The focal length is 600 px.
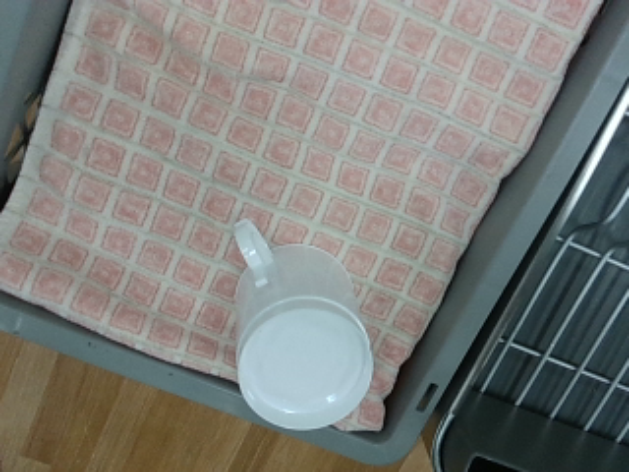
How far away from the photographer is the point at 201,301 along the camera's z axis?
1.179ft

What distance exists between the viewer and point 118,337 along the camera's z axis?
13.28 inches

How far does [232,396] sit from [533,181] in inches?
8.25

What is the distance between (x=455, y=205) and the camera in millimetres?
356

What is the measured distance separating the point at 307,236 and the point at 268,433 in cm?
22.6

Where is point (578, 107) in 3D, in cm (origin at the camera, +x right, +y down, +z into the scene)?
(13.3, -6.7, 31.7)

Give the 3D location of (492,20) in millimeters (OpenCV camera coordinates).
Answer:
(89, -114, 321)

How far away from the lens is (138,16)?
1.046 ft

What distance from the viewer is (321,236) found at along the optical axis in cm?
35.1

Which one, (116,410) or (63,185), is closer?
(63,185)

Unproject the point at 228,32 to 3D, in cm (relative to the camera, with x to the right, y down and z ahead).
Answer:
(-5.1, -10.8, 32.2)

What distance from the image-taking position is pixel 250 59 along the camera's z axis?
32.5cm

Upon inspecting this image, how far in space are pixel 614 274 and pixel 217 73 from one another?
313 mm

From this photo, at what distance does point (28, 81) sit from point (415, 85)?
0.21 meters

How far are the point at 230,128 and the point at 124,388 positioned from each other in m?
0.26

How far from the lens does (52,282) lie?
0.33 metres

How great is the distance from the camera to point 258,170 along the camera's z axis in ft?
1.09

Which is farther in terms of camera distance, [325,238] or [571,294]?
[571,294]

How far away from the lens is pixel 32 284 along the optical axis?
1.084 ft

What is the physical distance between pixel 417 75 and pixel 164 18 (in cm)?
13.8

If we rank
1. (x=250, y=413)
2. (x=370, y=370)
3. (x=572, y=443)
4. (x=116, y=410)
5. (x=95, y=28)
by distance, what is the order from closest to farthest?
(x=370, y=370) → (x=95, y=28) → (x=250, y=413) → (x=572, y=443) → (x=116, y=410)

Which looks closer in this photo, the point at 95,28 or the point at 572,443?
the point at 95,28

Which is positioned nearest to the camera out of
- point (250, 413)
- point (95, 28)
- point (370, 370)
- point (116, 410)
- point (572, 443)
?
point (370, 370)
